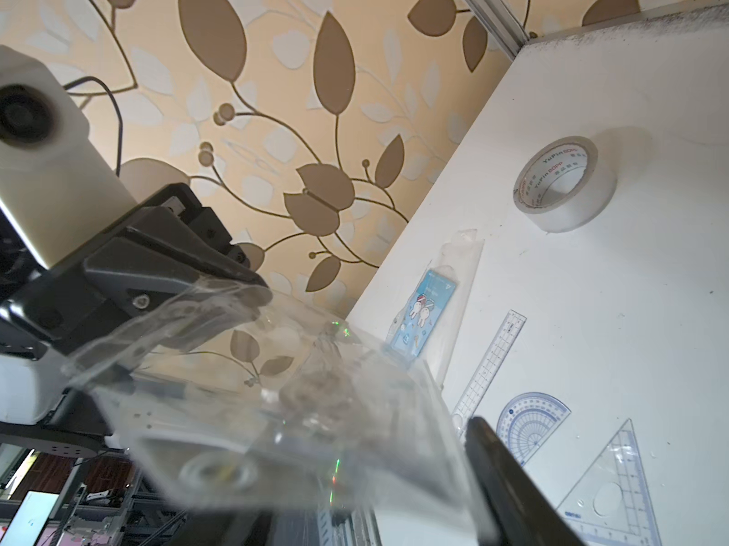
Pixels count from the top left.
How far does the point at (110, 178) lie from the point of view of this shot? 17.3 cm
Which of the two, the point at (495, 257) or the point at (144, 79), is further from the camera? the point at (144, 79)
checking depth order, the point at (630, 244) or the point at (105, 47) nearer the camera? the point at (630, 244)
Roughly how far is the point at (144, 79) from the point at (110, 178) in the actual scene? 49.8 cm
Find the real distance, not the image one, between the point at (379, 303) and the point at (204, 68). 52.2 cm
